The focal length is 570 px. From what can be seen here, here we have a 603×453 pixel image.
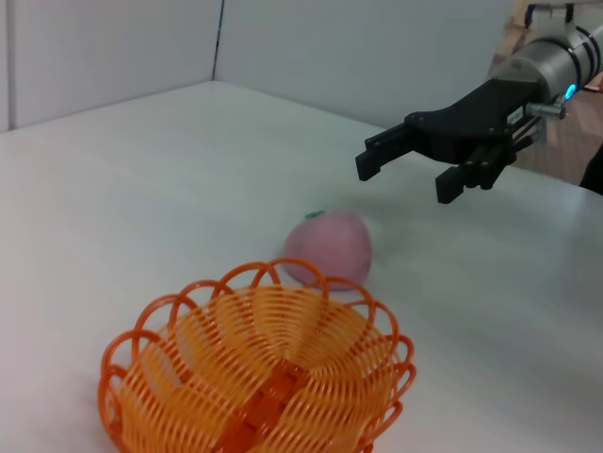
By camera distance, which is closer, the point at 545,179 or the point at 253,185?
the point at 253,185

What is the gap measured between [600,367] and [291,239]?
0.692 feet

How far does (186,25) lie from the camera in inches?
27.86

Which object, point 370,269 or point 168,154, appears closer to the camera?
point 370,269

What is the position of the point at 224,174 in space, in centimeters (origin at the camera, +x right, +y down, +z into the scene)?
(-6.5, -5.1, 52.9)

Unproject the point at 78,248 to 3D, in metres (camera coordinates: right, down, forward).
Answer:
(-0.140, 0.013, 0.374)

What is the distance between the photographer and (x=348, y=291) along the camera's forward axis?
0.385 m

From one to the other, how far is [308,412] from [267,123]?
0.476m

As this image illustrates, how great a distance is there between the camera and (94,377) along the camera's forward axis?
27.7cm

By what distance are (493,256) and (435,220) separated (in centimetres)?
6.6

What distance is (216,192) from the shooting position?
491mm

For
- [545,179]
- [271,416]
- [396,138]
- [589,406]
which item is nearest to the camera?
[271,416]

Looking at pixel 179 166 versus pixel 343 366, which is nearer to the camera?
pixel 343 366

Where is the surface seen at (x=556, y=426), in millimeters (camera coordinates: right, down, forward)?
(139, 105, 308)

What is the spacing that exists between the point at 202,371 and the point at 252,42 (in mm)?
601

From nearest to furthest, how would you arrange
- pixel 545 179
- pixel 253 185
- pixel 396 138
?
pixel 396 138, pixel 253 185, pixel 545 179

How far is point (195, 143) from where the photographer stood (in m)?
0.585

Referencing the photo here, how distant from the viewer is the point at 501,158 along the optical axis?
1.217 ft

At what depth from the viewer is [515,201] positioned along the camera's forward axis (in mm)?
609

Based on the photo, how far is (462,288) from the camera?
16.57 inches

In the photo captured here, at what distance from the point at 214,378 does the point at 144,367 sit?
37 mm

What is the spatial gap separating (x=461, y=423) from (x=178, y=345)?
0.148 meters

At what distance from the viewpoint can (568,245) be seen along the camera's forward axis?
52.8cm
